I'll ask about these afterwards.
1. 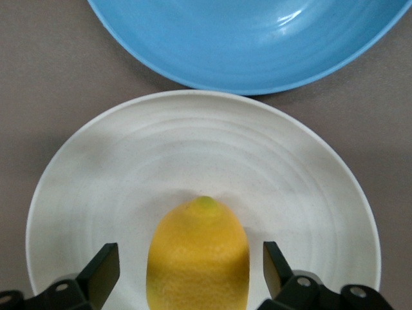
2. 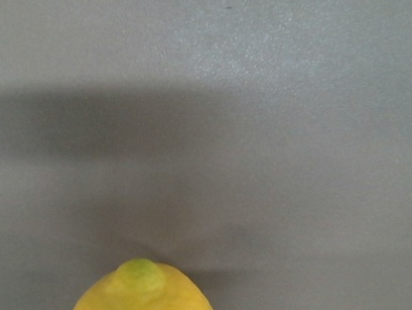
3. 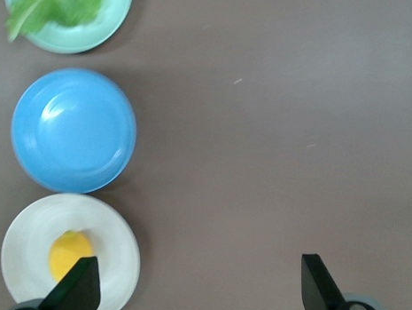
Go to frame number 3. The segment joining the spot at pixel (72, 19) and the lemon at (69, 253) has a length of 36.2 cm.
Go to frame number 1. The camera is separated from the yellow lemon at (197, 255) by 13.3 cm.
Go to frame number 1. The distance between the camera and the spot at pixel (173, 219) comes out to 15.0 cm.
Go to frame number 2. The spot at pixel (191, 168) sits 16.7 cm from the camera.
